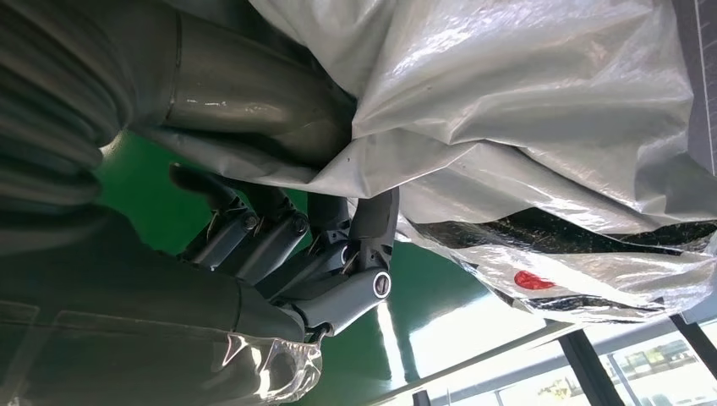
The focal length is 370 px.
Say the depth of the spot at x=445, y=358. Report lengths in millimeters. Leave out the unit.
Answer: 736
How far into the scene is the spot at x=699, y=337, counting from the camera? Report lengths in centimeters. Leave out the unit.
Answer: 229.5
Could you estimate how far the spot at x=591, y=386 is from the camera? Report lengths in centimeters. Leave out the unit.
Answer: 250.6
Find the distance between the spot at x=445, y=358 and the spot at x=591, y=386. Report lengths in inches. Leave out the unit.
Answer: 97.4
